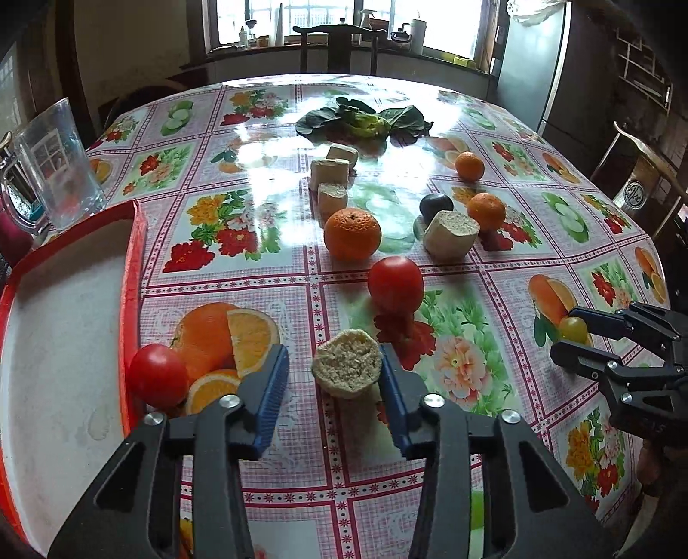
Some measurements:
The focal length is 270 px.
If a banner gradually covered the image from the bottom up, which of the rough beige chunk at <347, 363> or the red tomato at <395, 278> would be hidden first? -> the rough beige chunk
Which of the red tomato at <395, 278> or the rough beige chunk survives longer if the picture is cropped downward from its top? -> the rough beige chunk
